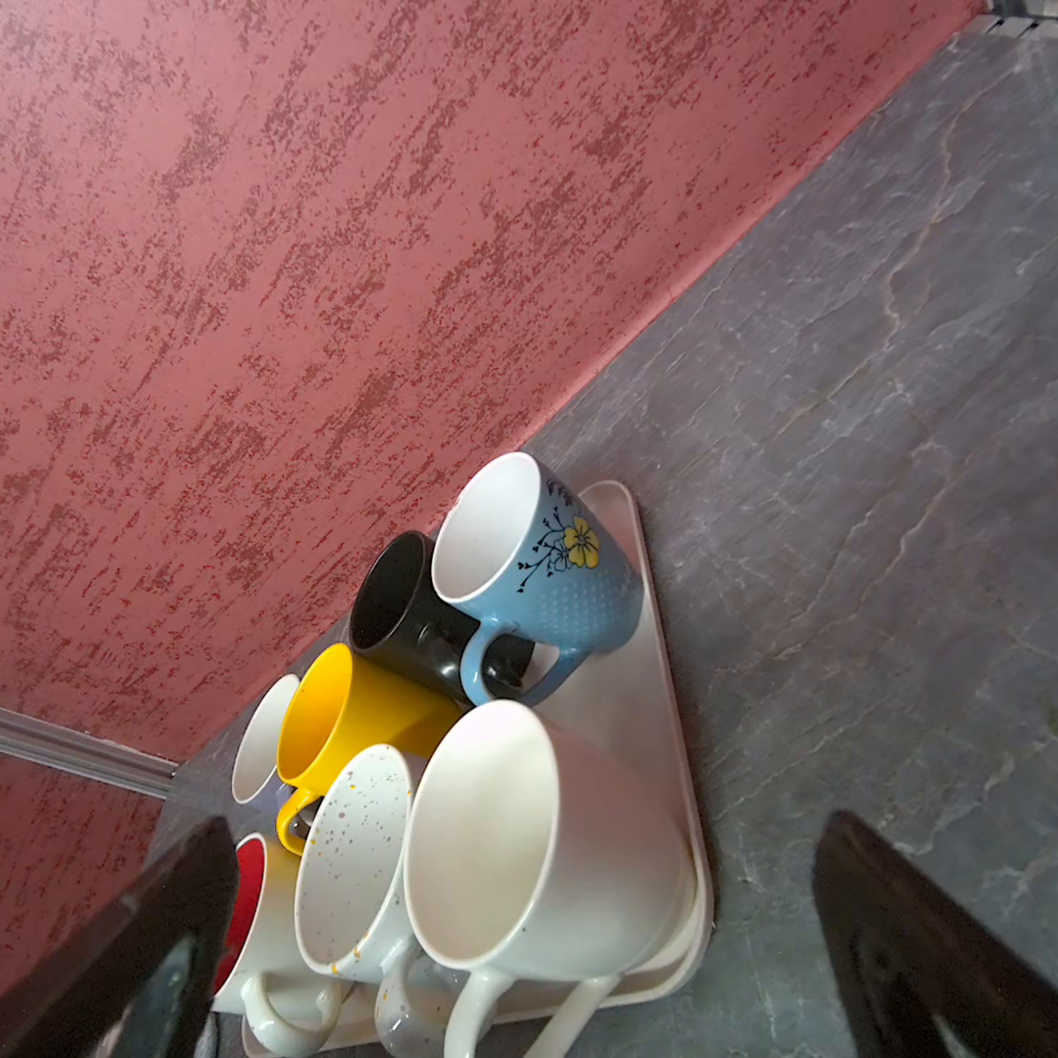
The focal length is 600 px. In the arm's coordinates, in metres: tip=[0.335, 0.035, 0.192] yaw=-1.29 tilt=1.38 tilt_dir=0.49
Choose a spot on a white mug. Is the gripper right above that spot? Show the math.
White mug: pixel (548, 861)
Spot straight below the gripper: (950, 1011)
Gap right in the picture: about -0.061 m
Gap up in the picture: about 0.030 m
Picture right, in the arm's axes = (cos(yaw), sin(yaw)) = (cos(-1.29), sin(-1.29)) = (0.277, -0.961)
Picture up, in the arm's axes = (-sin(yaw), cos(yaw)) = (0.961, 0.277)
Move = gap right * picture right + gap up * picture up = -0.061 * (0.277, -0.961) + 0.030 * (0.961, 0.277) = (0.012, 0.067) m
New position = tip + move = (0.335, 0.035) + (0.012, 0.067) = (0.347, 0.102) m
Length of the move = sqrt(0.012^2 + 0.067^2) = 0.068 m
Lined up (within 0.02 m)? 0.068 >= 0.02, so no
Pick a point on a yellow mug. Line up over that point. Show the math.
Yellow mug: pixel (354, 707)
Spot straight below the gripper: (950, 1011)
Gap right in the picture: about -0.214 m
Gap up in the picture: about 0.147 m
Picture right, in the arm's axes = (cos(yaw), sin(yaw)) = (cos(-1.29), sin(-1.29)) = (0.277, -0.961)
Picture up, in the arm's axes = (-sin(yaw), cos(yaw)) = (0.961, 0.277)
Move = gap right * picture right + gap up * picture up = -0.214 * (0.277, -0.961) + 0.147 * (0.961, 0.277) = (0.082, 0.246) m
New position = tip + move = (0.335, 0.035) + (0.082, 0.246) = (0.417, 0.281) m
Length of the move = sqrt(0.082^2 + 0.246^2) = 0.259 m
Lined up before the move (within 0.02 m)? 0.259 >= 0.02, so no
